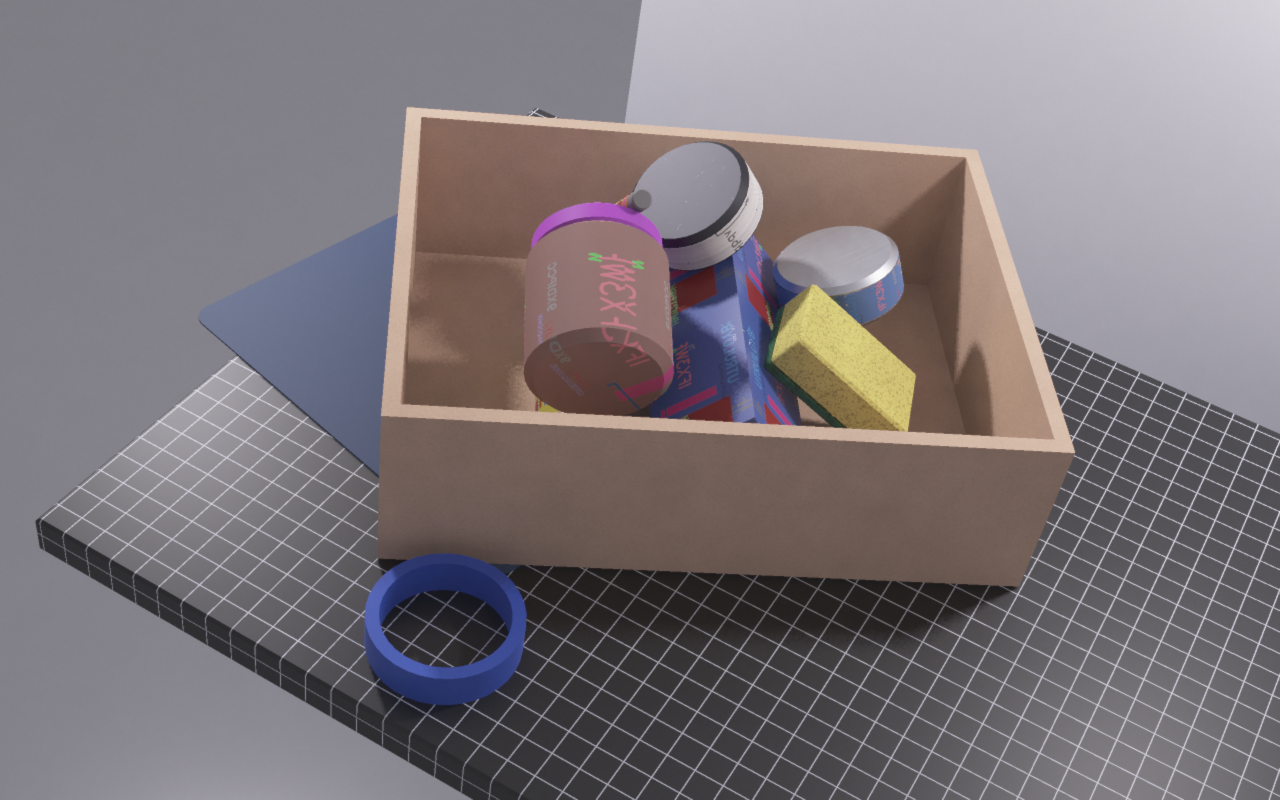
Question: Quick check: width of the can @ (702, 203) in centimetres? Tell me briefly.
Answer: Just about 7.1 centimeters.

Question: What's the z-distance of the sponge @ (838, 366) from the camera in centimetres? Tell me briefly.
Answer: Looks like 107.4 centimeters.

